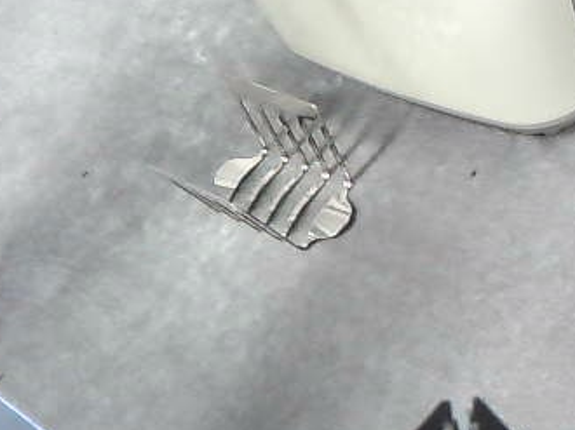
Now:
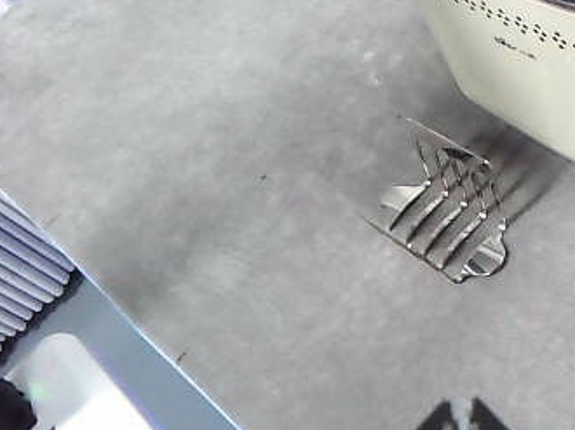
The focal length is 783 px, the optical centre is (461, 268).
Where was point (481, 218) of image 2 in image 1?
[324, 179]
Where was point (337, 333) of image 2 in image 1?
[173, 325]
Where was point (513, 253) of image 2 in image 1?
[360, 209]
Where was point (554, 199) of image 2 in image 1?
[400, 148]
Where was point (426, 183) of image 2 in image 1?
[262, 153]
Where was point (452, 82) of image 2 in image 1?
[283, 46]
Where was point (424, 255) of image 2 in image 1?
[265, 226]
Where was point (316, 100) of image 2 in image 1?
[139, 87]
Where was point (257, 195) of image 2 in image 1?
[77, 194]
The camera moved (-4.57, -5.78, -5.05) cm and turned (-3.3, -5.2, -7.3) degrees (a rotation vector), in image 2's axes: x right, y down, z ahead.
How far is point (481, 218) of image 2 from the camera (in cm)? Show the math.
Same point in image 1: (324, 179)
Lens distortion: small
Without the rotation = (324, 179) rotated by (3.3, 5.2, 7.3) degrees = (410, 122)
Disparity in y = 122 − 218 = -96 px
Pixels from centre = 122 − 268 = -146 px
Depth = (focal length × move down − pixels from centre × move ahead) ÷ disparity = (783 × (-5.78) − (-146) × (-5.05)) ÷ (-96) = (-4525.74 − 737.3) ÷ (-96) = -5263.04 ÷ (-96) = 54.8 cm
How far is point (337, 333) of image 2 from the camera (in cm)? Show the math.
Same point in image 1: (173, 325)
Lens distortion: small
Without the rotation = (173, 325) rotated by (3.3, 5.2, 7.3) degrees = (250, 247)
Disparity in x = 250 − 337 = -87 px
Pixels from centre = 250 − 461 = -211 px
Depth = (focal length × move right − pixels from centre × move ahead) ÷ disparity = (783 × (-4.57) − (-211) × (-5.05)) ÷ (-87) = (-3578.31 − 1065.55) ÷ (-87) = -4643.86 ÷ (-87) = 53.4 cm
